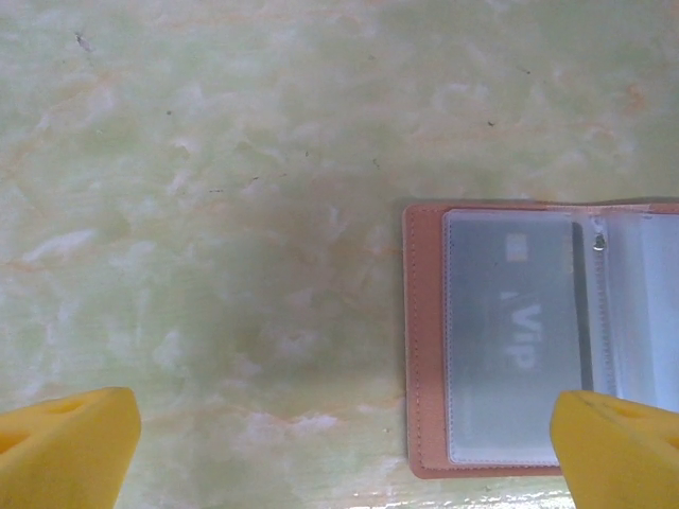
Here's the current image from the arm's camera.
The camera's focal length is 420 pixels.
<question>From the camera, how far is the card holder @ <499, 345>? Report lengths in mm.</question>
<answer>166mm.</answer>
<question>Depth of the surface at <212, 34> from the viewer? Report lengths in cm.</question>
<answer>18.1cm.</answer>
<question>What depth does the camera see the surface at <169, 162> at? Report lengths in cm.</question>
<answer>17.3cm.</answer>
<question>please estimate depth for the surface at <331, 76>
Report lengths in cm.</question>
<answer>18.0cm.</answer>
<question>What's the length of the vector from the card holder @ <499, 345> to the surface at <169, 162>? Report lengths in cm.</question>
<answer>15.4cm.</answer>
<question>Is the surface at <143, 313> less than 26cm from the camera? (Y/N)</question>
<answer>Y.</answer>
